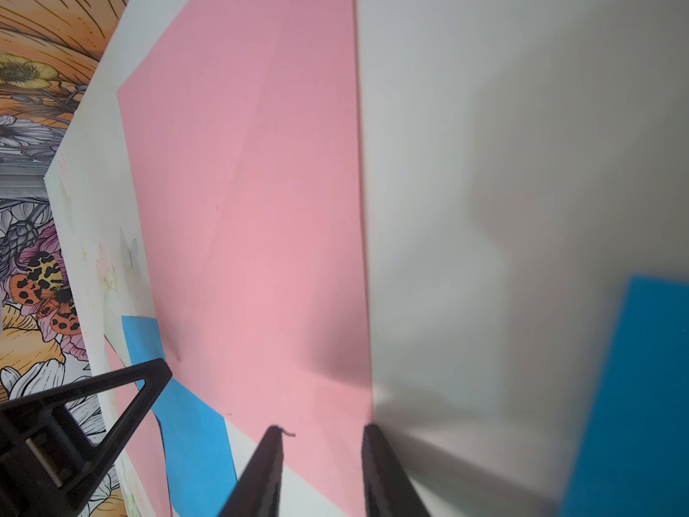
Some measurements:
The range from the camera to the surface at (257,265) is 4.6 inches.
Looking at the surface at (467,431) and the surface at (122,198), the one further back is the surface at (122,198).
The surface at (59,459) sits 5.6 inches from the camera.
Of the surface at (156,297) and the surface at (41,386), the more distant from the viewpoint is the surface at (41,386).
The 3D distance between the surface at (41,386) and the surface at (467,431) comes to 30.3 inches.
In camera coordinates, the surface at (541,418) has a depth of 2.6 inches.
